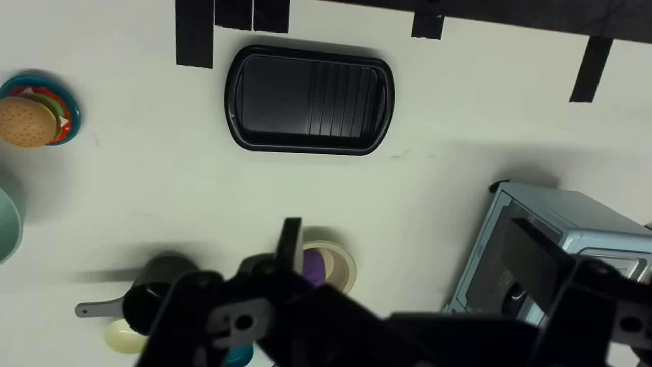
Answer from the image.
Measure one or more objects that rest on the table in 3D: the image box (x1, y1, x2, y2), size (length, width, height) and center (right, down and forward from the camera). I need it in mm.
- black baking pan: [225, 45, 395, 155]; [250, 150, 25]; [-23, -123, 574] mm

